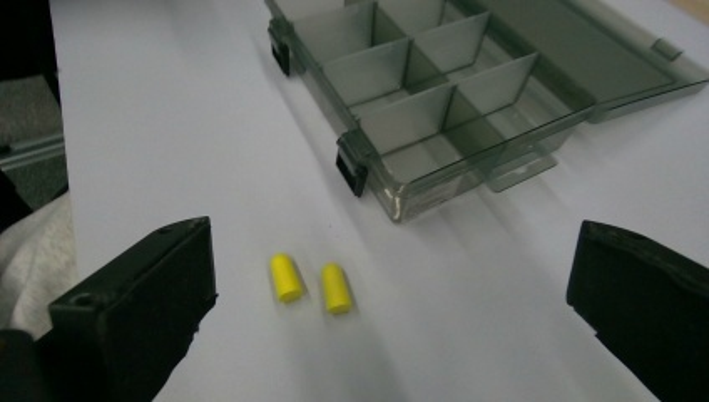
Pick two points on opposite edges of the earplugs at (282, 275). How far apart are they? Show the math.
Real size ≈ 2.4 cm
Edges: (275, 256), (293, 300)
Size in pixels = √((293 - 275)² + (300 - 256)²) = 48 px
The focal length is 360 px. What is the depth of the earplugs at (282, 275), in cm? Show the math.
Distance from the camera = focal length · real size / size in pixels = 360 · 2.4 / 48 = 18.0 cm
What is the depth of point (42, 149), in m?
1.032
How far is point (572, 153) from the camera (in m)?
0.236
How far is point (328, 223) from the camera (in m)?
0.208
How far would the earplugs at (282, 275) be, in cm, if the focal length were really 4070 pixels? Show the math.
Distance from the camera = focal length · real size / size in pixels = 4070 · 2.4 / 48 = 203.5 cm
